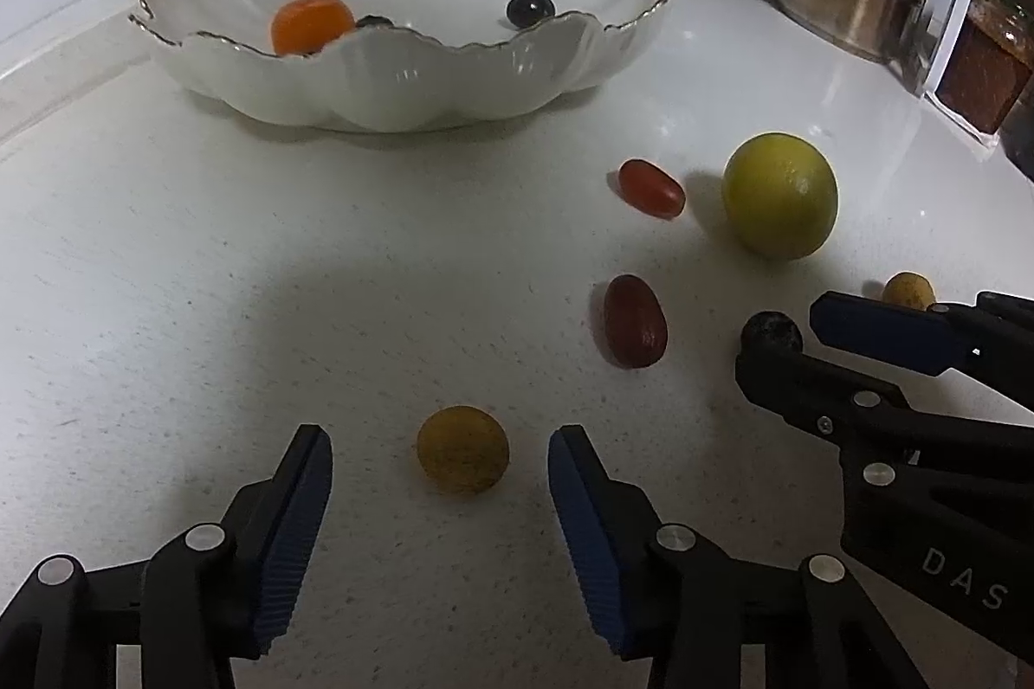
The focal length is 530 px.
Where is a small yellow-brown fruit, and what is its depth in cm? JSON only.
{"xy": [463, 451], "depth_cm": 12.3}
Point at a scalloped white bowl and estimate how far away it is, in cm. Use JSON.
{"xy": [411, 86], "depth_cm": 17.0}
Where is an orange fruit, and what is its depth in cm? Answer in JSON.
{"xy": [312, 25], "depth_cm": 23.6}
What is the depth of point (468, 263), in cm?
18.3
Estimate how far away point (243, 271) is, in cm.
18.2
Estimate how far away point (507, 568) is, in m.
0.120
